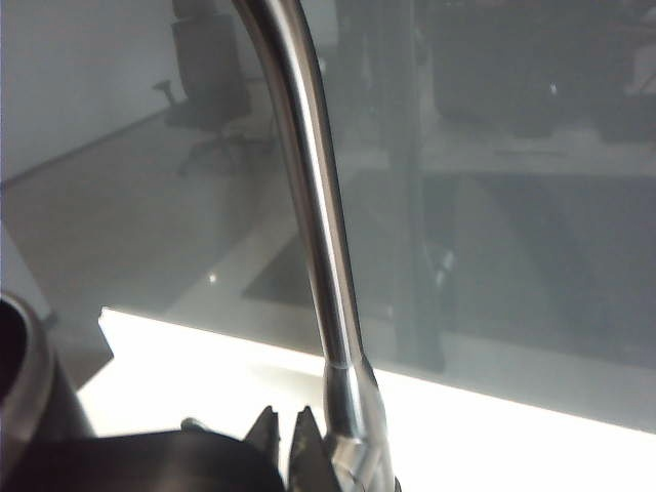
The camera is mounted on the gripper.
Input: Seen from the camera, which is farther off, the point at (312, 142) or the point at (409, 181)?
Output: point at (409, 181)
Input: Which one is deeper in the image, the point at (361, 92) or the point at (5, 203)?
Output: point at (5, 203)
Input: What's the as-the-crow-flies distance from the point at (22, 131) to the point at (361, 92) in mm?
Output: 316
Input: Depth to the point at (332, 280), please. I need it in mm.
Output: 263
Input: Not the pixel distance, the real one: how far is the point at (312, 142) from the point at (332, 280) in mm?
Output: 80
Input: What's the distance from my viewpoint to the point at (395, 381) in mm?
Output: 389
